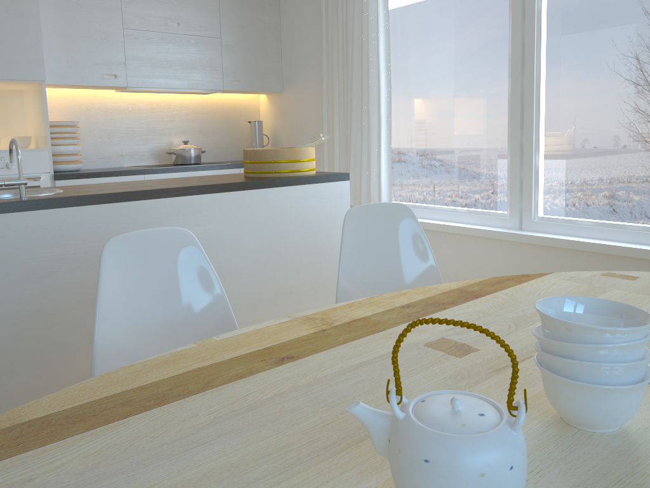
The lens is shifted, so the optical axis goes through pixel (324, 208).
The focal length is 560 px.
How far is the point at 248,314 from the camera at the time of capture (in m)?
2.58

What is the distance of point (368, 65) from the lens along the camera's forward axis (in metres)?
4.02

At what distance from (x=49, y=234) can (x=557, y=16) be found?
9.15 feet

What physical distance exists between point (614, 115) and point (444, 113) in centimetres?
112

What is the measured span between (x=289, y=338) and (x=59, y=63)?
3429 millimetres

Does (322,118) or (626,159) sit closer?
(626,159)

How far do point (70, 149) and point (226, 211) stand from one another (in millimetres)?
2128

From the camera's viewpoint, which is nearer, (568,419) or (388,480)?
(388,480)

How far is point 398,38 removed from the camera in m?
4.02

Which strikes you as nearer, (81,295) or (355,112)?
(81,295)

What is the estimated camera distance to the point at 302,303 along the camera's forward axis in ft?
9.11

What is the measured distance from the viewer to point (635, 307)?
31.5 inches

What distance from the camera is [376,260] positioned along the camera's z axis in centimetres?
196

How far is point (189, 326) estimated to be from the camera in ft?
5.12

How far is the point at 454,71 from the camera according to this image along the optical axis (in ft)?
12.1

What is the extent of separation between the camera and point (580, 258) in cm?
306

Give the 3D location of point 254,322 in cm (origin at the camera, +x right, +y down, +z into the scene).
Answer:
(-33, 53, 261)

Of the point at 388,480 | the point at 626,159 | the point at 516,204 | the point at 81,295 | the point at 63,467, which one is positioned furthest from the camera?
the point at 516,204

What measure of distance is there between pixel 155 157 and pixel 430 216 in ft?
7.68

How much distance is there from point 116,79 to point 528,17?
2.82 meters

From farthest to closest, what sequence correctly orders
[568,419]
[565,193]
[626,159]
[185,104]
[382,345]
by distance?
1. [185,104]
2. [565,193]
3. [626,159]
4. [382,345]
5. [568,419]

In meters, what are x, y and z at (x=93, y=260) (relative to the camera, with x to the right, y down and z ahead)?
(-0.87, 0.20, 2.12)

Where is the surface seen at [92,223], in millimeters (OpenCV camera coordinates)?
(-870, 58, 2106)
